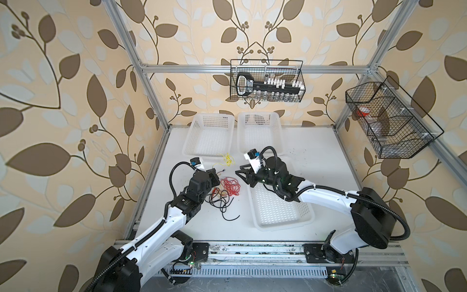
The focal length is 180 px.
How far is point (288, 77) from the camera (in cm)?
95.2
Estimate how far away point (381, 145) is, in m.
0.639
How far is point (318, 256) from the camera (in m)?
0.734
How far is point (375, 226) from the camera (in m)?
0.425
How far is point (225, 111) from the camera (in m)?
1.167
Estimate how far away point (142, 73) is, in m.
0.941
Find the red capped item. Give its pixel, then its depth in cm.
(362, 111), 81.7 cm
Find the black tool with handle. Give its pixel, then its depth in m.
(246, 85), 0.857 m
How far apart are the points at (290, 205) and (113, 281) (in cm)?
71.5
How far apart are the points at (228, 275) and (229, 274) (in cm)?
0.4
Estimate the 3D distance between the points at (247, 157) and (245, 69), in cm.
48.5
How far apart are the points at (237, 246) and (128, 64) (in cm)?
99.9
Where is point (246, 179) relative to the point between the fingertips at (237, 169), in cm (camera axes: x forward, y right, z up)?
-6.8, 3.7, -3.0
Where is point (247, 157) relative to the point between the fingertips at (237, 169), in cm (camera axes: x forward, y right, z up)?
-8.8, 4.2, 6.2
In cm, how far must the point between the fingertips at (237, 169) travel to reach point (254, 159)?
12.9
